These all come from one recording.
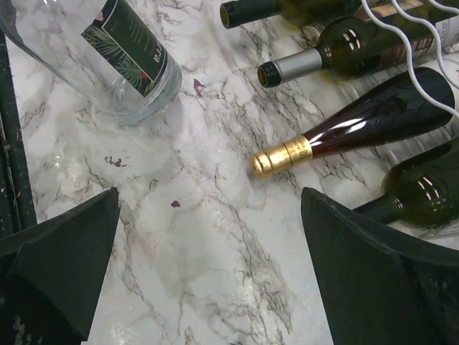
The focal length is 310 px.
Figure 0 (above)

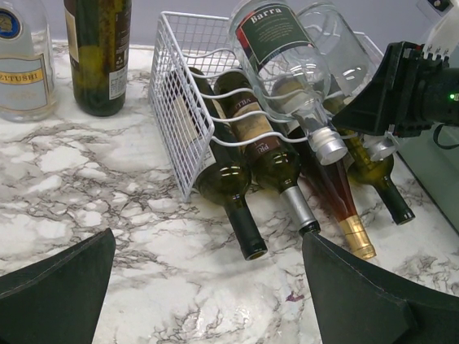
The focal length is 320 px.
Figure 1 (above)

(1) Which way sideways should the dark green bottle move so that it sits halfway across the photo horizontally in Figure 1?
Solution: Right
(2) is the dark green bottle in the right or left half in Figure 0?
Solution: Right
